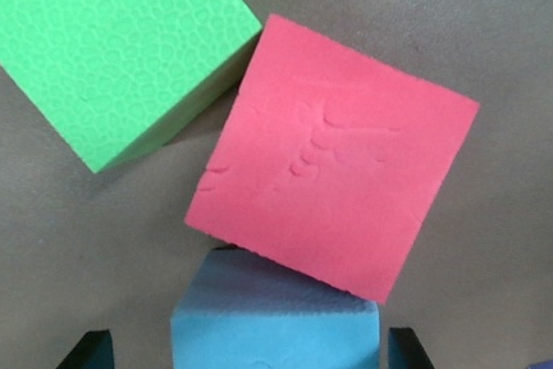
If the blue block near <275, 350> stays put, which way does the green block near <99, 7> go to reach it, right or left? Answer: Right.
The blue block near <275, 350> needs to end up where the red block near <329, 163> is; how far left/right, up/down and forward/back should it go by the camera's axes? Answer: 14 mm right, 53 mm up, 9 mm back.
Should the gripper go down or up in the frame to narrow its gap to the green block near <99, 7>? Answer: Up.
